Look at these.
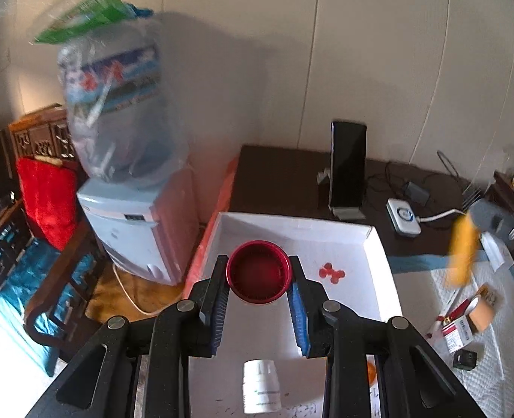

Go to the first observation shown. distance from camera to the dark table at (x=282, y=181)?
488 millimeters
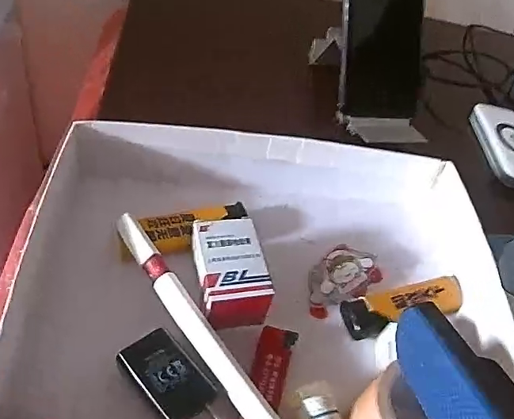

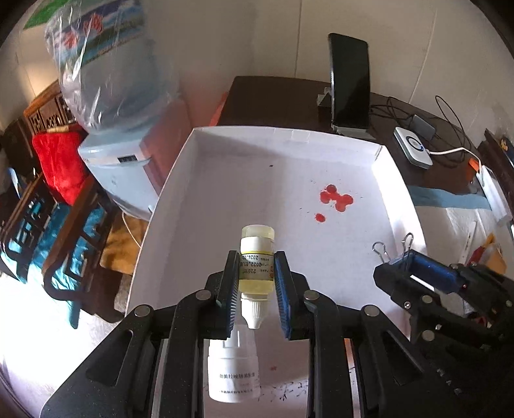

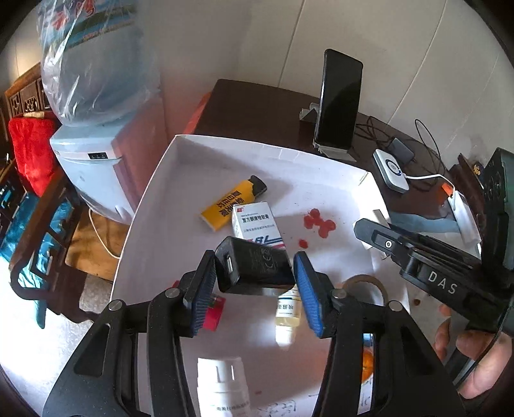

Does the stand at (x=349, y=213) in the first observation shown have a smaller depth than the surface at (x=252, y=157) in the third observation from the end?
no
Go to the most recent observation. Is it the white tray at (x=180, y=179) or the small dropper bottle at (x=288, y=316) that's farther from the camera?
the white tray
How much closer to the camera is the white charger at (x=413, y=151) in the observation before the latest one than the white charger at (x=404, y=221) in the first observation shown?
134 millimeters
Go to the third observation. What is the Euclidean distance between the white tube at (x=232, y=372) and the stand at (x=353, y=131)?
334 millimeters
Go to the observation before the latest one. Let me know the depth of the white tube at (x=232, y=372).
95 millimeters
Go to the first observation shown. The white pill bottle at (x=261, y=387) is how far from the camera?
172 millimeters
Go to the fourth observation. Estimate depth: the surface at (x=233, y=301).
153 millimeters
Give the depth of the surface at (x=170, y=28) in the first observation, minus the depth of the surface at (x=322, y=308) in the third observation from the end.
163 millimeters
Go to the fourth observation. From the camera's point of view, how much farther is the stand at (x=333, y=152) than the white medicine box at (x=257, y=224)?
121 millimeters
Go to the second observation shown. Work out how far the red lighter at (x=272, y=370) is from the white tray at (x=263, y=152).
135 millimeters
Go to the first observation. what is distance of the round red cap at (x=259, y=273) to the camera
110 millimeters
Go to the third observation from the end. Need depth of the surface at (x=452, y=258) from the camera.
295 millimeters
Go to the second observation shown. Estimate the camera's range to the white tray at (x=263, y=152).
303 millimeters
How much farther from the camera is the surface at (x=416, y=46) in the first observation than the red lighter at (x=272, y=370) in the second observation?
168 millimeters
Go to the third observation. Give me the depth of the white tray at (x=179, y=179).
196 millimeters
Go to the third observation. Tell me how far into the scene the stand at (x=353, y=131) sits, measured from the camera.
276 millimeters
